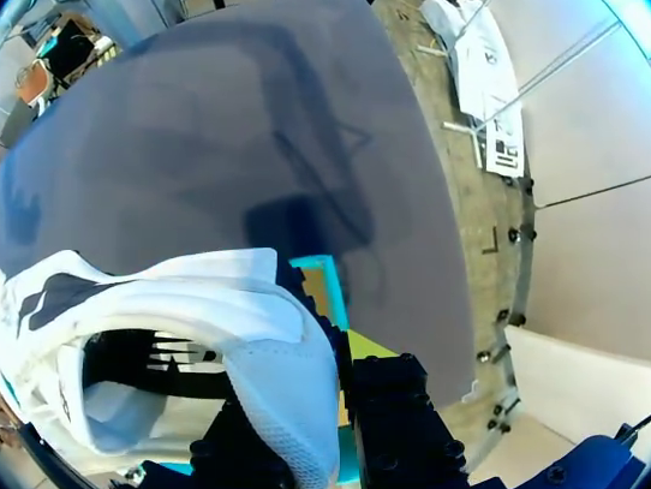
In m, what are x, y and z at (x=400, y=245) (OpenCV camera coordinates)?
(0.117, 0.002, 0.384)

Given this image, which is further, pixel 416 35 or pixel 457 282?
pixel 416 35

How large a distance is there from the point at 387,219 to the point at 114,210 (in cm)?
49.5

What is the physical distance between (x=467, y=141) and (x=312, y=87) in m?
1.237

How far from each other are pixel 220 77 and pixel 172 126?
0.132 m

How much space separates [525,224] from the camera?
1.216 m

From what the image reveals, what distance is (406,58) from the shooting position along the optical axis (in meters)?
1.238

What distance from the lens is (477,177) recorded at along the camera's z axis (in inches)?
48.00

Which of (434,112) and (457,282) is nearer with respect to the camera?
(457,282)

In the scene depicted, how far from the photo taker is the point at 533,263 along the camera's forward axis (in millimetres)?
1122

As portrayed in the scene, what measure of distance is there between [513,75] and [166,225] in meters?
1.930

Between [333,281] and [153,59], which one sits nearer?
[333,281]

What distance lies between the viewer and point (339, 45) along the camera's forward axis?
0.400m

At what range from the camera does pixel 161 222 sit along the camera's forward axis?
1.184 feet

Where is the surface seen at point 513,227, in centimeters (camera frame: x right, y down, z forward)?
(112.3, -8.9, 121.6)

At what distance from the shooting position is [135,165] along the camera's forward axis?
362 mm

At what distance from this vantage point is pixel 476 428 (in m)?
1.140

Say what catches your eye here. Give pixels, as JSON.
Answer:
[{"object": "white shoe", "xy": [187, 314]}]
